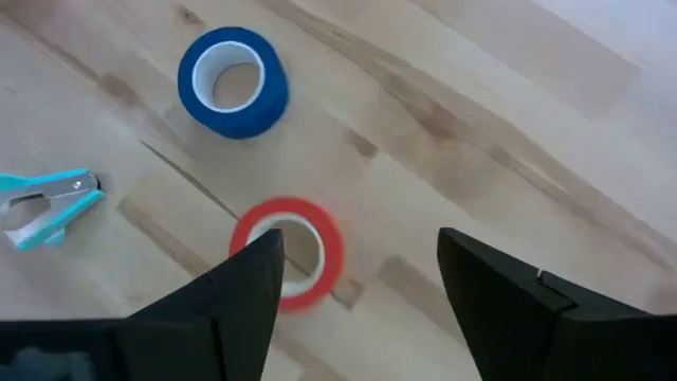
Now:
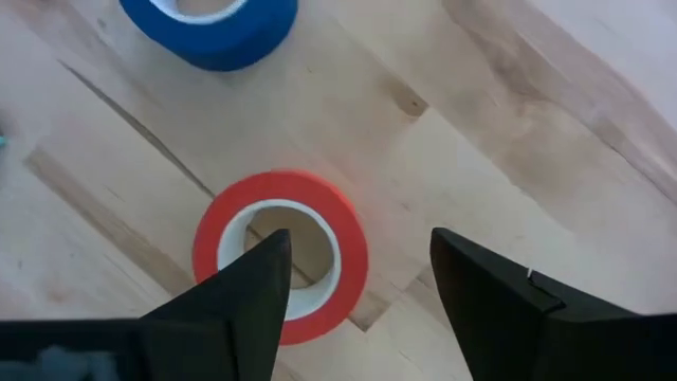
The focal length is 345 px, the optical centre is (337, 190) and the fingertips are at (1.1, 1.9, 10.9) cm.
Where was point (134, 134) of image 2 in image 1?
[188, 184]
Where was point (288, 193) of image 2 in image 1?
[288, 210]
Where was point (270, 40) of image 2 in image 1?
[273, 118]
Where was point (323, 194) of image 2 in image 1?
[311, 209]
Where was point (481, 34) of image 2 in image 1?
[407, 101]
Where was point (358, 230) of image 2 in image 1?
[336, 232]
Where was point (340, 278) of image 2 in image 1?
[324, 267]
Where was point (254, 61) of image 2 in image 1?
[263, 131]
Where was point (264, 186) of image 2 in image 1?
[272, 207]
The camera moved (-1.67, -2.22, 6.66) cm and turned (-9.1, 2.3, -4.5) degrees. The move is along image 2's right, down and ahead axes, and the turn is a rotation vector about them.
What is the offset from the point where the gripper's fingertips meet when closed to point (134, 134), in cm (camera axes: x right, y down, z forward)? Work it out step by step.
Match in image 1: (188, 184)
Lens distortion: small
Without the rotation = (188, 184) rotated by (9.1, -2.3, 4.5) degrees = (171, 115)
Parallax in x = 171 - 134 = 37 px
Pixels from centre = 171 - 337 = -166 px
Depth = (focal length × move right - pixels from centre × move ahead) / parallax = (345 × (-1.67) - (-166) × 6.66) / 37 = (-576.15 - (-1105.56)) / 37 = 529.41 / 37 = 14.3 cm
Right of the camera = (x - centre x) × depth / focal length = (134 - 337) × 14.3 / 345 = -8.4 cm
Down from the camera = (y - centre y) × depth / focal length = (134 - 190) × 14.3 / 345 = -2.3 cm
From the fingertips = (right, down, depth) - fingertips = (-8.4, -2.3, 14.3) - (1.1, 1.9, 10.9) = (-9.5, -4.2, 3.4) cm
Would the fingertips close on that exact spot? no
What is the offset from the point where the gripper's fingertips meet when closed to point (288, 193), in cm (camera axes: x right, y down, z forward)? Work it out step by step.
Match in image 1: (288, 210)
Lens distortion: small
Without the rotation = (288, 210) rotated by (9.1, -2.3, 4.5) degrees = (274, 151)
Parallax in y = 151 - 193 = -42 px
Pixels from centre = 151 - 190 = -39 px
Depth = (focal length × move down - pixels from centre × move ahead) / parallax = (345 × (-2.22) - (-39) × 6.66) / (-42) = (-765.9 - (-259.74)) / (-42) = -506.16 / (-42) = 12.1 cm
Right of the camera = (x - centre x) × depth / focal length = (288 - 337) × 12.1 / 345 = -1.7 cm
Down from the camera = (y - centre y) × depth / focal length = (193 - 190) × 12.1 / 345 = 0.1 cm
From the fingertips = (right, down, depth) - fingertips = (-1.7, 0.1, 12.1) - (1.1, 1.9, 10.9) = (-2.8, -1.8, 1.2) cm
Would the fingertips close on that exact spot? no
